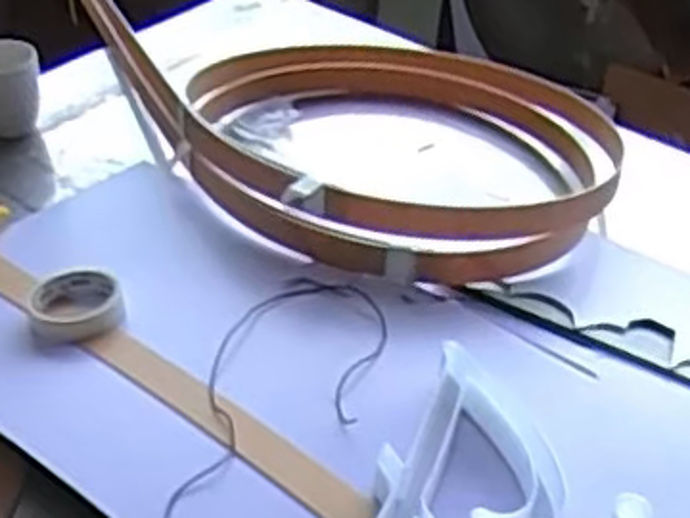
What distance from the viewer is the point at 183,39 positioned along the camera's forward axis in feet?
5.60

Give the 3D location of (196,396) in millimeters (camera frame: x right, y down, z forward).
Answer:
(-130, 120, 986)

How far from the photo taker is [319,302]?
1102 mm

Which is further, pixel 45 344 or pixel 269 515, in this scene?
pixel 45 344

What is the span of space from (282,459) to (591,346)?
329mm

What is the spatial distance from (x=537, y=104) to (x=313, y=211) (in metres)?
0.44

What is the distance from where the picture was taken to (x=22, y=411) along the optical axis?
0.97 metres

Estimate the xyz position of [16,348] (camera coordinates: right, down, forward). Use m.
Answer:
(-0.303, 0.082, 1.045)

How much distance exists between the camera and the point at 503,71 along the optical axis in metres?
1.45

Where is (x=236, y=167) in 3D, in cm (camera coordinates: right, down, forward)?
(-11.3, -9.6, 117.5)

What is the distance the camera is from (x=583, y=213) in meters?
1.14

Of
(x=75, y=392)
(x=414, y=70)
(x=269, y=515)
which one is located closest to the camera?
(x=269, y=515)

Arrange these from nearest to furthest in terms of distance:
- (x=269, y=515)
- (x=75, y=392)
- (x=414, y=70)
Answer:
(x=269, y=515) → (x=75, y=392) → (x=414, y=70)

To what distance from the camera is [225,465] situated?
3.020 feet

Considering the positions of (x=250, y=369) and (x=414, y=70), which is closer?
(x=250, y=369)

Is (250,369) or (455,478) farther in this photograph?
(250,369)

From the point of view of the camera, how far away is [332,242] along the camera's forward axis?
112.2 cm

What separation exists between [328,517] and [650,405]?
0.32 meters

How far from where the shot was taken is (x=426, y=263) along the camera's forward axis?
1.11 meters

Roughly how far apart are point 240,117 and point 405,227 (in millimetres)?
406

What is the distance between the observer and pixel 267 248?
1.16 m

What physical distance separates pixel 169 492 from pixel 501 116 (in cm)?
74.0

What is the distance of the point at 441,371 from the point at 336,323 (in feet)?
0.47
